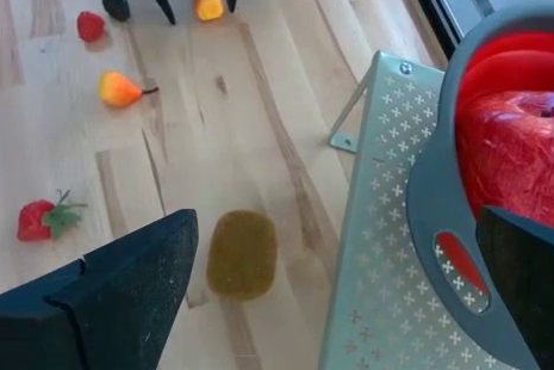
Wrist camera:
Q: If the gripper has to get away from the red bowl located at 526,61, which way should it move vertically in the image, down or up? Format: JSON
A: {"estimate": "down"}
Q: Which way does the red bowl located at 526,61 have to go in the picture to reach the red apple located at 540,142? Up or down? Format: JSON
A: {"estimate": "down"}
Q: Tell me if the red apple located at 540,142 is on the left or right side of the fingertips as seen in the image. Format: JSON
A: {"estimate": "right"}
Q: In the photo, does the red bowl located at 526,61 need to be moved right or left to come in line with the stationary gripper? Format: JSON
A: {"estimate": "left"}
